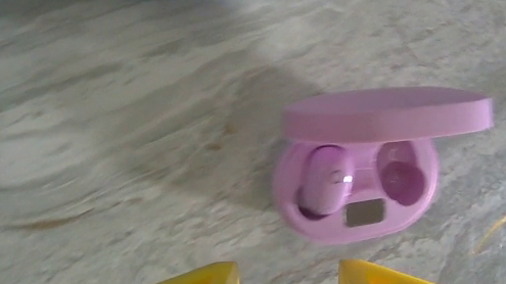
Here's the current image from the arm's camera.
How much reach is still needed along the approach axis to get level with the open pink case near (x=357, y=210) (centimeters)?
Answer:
4.0
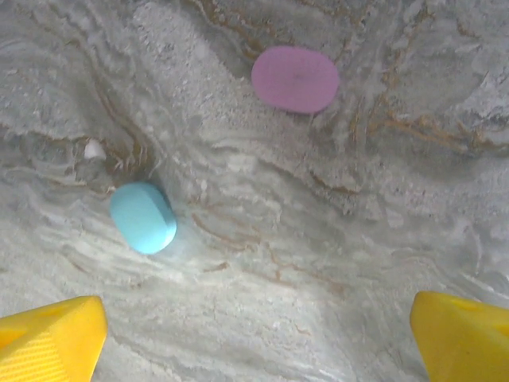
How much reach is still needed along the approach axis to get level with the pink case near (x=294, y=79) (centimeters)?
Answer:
15.1
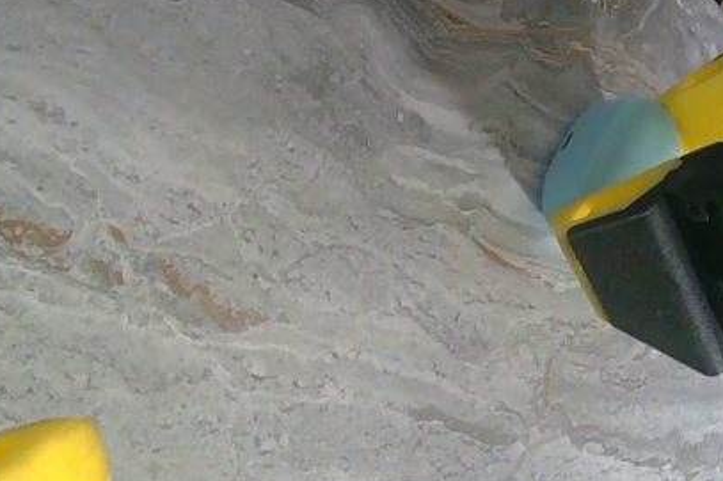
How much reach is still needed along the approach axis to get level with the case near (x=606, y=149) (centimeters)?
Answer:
14.8
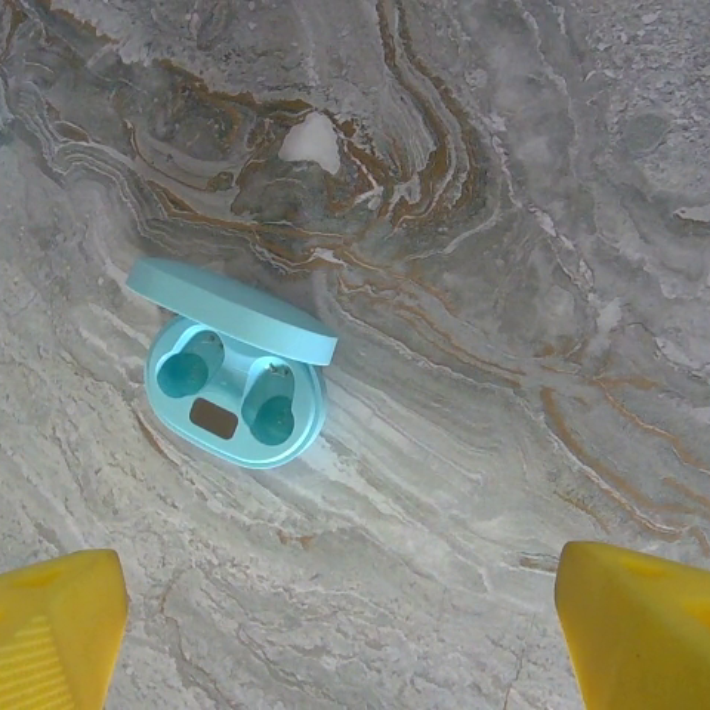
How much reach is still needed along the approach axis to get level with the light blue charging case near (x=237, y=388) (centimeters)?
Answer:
8.3
